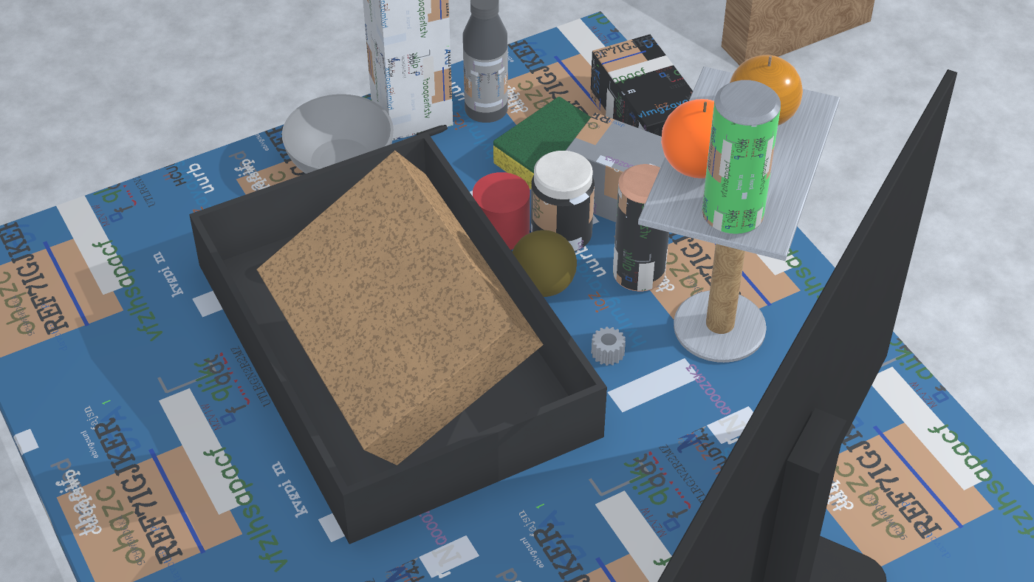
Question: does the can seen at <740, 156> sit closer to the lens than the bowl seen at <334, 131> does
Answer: yep

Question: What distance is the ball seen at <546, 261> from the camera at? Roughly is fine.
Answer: approximately 1.7 m

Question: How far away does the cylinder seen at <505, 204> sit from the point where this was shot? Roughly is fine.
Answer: approximately 1.8 m

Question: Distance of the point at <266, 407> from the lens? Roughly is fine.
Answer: approximately 1.7 m

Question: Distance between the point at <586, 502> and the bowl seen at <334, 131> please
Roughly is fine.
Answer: approximately 0.5 m

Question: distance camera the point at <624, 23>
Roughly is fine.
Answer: approximately 3.4 m

